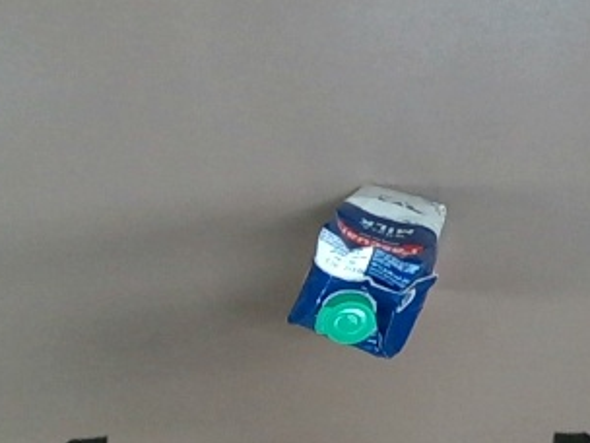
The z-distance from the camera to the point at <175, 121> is 0.64m.
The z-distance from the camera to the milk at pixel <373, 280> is 0.43m.
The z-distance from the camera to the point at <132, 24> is 0.63m.
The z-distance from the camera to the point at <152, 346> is 0.68m.
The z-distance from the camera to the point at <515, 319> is 0.63m.
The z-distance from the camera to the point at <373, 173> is 0.62m.
